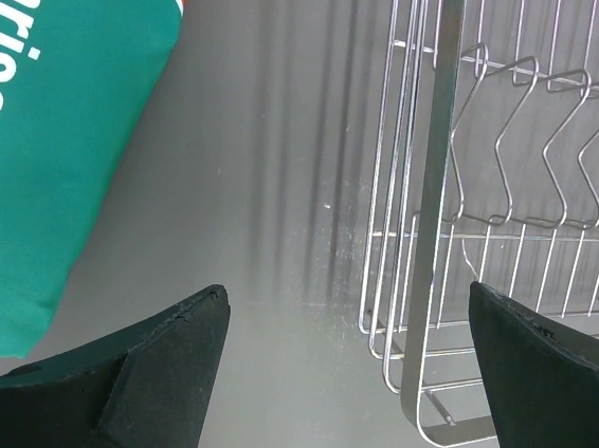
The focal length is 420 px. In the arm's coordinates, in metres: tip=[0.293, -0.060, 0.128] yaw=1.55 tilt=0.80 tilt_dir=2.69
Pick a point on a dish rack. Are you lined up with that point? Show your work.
Dish rack: pixel (525, 181)
Where the gripper would land, going straight down: (276, 245)
Offset right in the image ≈ 0.192 m
Offset up in the image ≈ 0.037 m
Image right, in the arm's axes = (cos(yaw), sin(yaw)) = (cos(1.55), sin(1.55)) = (0.021, 1.000)
Image up, in the arm's axes = (-sin(yaw), cos(yaw)) = (-1.000, 0.021)
Move = offset right * image right + offset up * image up = 0.192 * (0.021, 1.000) + 0.037 * (-1.000, 0.021) = (-0.033, 0.193) m
New position = tip + move = (0.293, -0.060) + (-0.033, 0.193) = (0.260, 0.133) m
Length of the move = sqrt((-0.033)^2 + 0.193^2) = 0.196 m
Lined up (within 0.02 m)? 0.196 >= 0.02, so no
